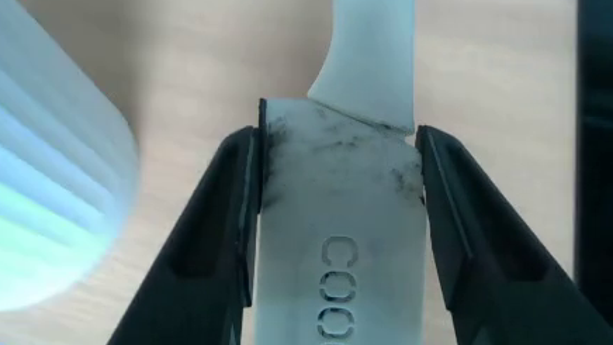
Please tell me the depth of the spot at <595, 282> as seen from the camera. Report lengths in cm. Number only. 31.0
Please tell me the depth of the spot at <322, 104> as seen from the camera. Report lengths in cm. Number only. 12.8
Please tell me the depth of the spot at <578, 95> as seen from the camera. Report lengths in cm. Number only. 36.0
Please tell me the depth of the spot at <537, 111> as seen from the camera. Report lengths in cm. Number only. 35.7
